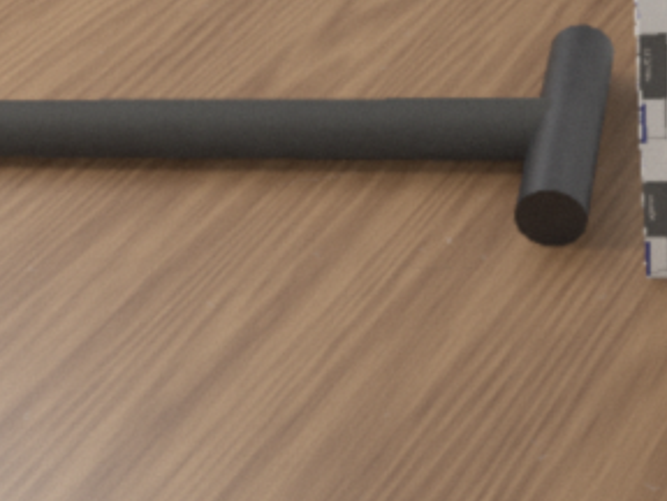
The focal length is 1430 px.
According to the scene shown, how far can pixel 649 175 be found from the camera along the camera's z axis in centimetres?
47.4

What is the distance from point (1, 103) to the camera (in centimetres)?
61.8

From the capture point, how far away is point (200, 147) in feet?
1.934

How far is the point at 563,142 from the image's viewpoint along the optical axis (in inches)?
20.80

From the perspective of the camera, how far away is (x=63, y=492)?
1.544ft
